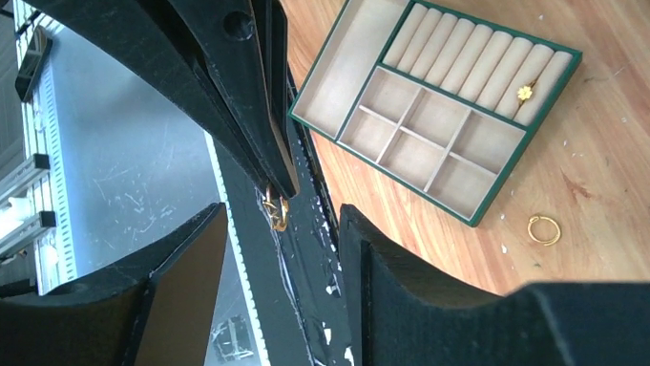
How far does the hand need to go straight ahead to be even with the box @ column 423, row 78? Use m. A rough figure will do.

0.21

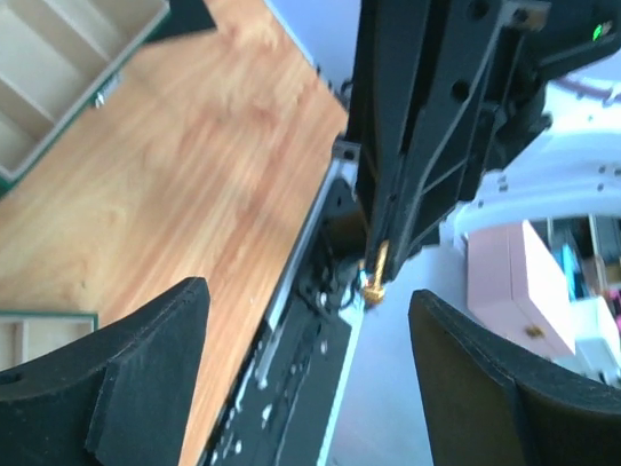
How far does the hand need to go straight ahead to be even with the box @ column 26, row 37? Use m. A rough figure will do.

0.27

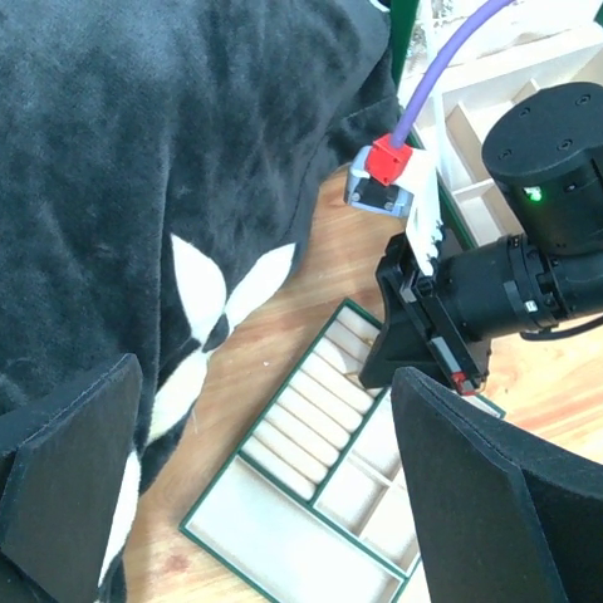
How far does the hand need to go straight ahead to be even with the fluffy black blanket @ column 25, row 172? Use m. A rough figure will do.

0.12

